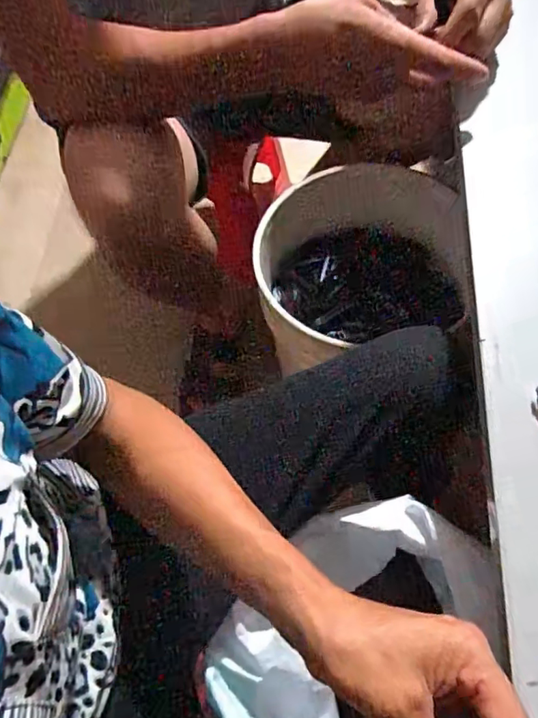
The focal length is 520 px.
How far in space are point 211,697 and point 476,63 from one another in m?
0.651

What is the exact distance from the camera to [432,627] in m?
0.253

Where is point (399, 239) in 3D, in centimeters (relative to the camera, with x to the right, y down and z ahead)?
(19.8, -16.9, 76.3)

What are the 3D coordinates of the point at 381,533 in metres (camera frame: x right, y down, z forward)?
(0.106, 0.161, 0.455)

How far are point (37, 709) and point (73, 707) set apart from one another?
0.414ft

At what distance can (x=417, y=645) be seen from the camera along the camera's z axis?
24.8 centimetres

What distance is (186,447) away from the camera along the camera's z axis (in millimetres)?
346

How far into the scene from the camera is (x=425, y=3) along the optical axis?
18.71 inches

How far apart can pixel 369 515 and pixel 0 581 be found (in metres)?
0.304

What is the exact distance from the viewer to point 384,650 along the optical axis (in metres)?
0.249

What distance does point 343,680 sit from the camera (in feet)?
0.797

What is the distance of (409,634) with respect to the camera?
0.252 meters

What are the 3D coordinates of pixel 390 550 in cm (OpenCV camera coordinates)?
(11.6, 18.1, 46.4)

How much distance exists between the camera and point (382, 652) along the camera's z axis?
24.8cm

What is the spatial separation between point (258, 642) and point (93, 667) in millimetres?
153

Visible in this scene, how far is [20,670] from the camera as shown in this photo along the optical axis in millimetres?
227
